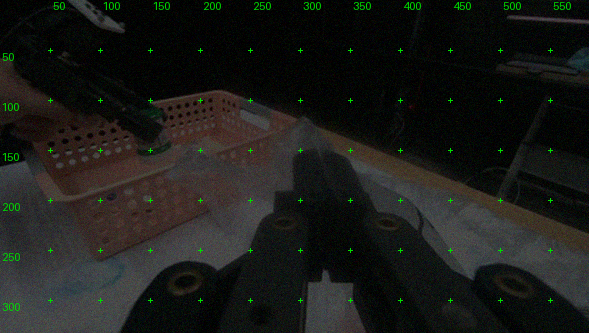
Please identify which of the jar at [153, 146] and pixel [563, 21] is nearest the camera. The jar at [153, 146] and pixel [563, 21] differ in depth, and the closer of them is the jar at [153, 146].
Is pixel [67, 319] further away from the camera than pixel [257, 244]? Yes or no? yes
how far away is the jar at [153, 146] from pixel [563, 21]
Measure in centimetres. The actual distance between pixel [563, 21] and the jar at [153, 146] is close to 155.4 centimetres.
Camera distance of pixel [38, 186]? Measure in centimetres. The distance between the camera and pixel [38, 186] comes out to 40.1 centimetres.
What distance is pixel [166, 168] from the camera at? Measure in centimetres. In camera coordinates, pixel [166, 168] has a depth of 29.9 centimetres.
